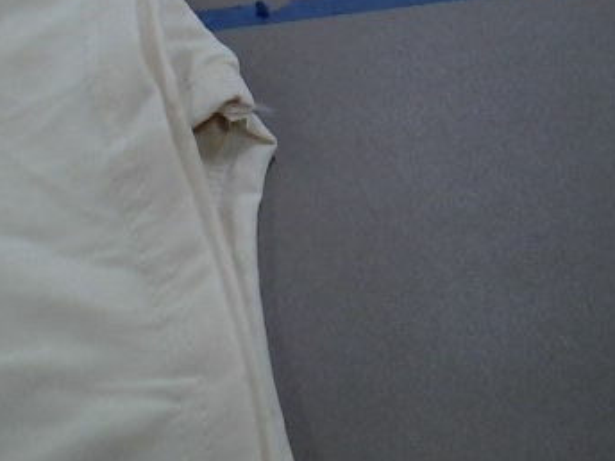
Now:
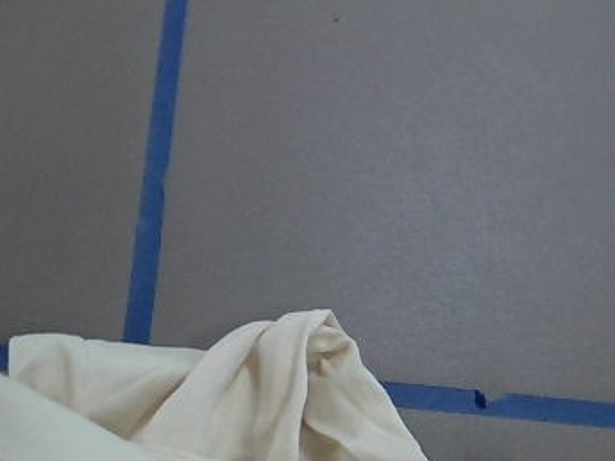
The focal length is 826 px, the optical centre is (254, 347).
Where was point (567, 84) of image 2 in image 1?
out of view
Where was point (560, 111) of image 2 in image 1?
out of view
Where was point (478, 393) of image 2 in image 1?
[260, 4]
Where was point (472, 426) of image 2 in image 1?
[256, 34]
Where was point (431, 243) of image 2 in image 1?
out of view
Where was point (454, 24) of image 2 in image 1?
out of view
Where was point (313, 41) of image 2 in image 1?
out of view
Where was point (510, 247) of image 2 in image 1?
out of view
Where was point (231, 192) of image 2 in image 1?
out of view
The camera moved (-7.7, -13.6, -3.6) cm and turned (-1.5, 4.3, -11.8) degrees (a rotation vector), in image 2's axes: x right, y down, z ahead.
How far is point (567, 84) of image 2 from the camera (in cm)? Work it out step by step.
Same point in image 1: out of view, so can't triangulate
Estimated depth ≈ 37.9 cm
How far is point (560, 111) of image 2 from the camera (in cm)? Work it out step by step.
Same point in image 1: out of view, so can't triangulate
Estimated depth ≈ 37.0 cm
